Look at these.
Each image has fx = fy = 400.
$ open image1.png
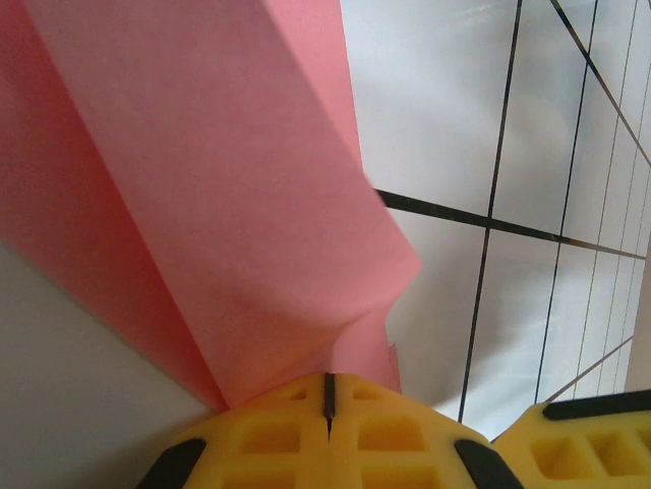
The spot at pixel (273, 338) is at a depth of 85 mm.
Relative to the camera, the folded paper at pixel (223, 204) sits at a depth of 72 mm.
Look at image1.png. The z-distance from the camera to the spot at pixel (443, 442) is 63 mm.
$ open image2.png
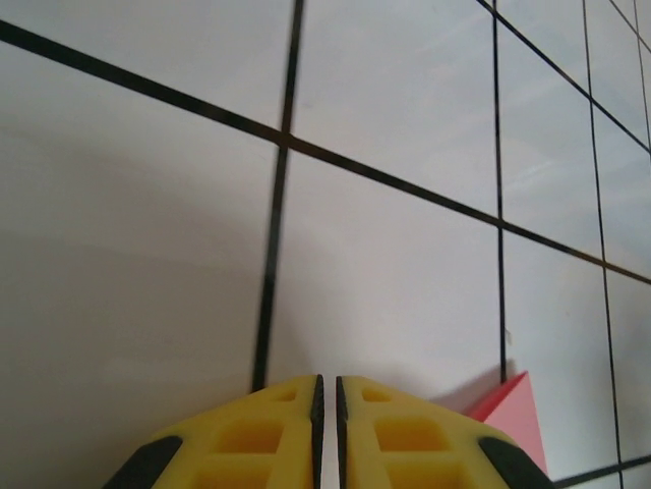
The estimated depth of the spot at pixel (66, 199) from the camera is 75 mm.
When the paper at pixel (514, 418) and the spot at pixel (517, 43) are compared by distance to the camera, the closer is the paper at pixel (514, 418).
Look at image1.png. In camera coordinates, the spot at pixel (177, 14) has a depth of 62 mm.
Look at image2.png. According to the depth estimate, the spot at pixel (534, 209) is 178 mm from the camera.
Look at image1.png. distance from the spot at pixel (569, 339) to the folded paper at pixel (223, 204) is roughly 277 mm
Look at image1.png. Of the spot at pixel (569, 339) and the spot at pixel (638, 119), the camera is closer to the spot at pixel (569, 339).
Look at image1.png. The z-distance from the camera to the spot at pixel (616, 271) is 370 mm.
